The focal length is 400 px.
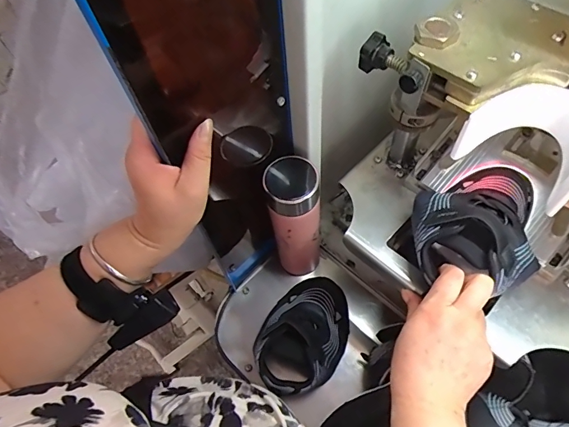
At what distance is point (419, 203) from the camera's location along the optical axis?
0.415 metres

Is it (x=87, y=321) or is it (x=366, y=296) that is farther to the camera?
(x=366, y=296)

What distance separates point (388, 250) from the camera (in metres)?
0.441

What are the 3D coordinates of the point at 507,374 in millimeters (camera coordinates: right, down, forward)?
(255, 183, 446)

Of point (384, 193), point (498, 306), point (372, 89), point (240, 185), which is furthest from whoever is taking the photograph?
point (240, 185)

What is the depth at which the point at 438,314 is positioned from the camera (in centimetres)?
35.0

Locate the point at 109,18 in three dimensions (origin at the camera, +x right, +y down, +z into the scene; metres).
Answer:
(-0.285, -0.318, 0.654)

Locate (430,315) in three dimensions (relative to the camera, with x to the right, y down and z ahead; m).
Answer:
(0.131, 0.091, 0.353)

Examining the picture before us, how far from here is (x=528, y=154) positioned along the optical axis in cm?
43.7

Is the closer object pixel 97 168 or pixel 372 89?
pixel 97 168

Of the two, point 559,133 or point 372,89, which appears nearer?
point 559,133

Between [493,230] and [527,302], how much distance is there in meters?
0.107

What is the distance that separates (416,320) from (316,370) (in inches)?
7.50

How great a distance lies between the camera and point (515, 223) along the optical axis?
1.235 ft

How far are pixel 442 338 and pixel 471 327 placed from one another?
29 millimetres

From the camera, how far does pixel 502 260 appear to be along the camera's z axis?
35.7cm

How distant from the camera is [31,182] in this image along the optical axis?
0.392 m

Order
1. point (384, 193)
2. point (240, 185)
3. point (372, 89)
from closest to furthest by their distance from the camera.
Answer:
point (384, 193) → point (372, 89) → point (240, 185)

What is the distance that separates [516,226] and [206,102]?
462 mm

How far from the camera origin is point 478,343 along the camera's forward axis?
0.341 meters

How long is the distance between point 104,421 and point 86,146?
28.5 centimetres

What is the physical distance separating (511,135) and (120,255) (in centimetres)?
43.7

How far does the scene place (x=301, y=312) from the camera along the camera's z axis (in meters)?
0.563
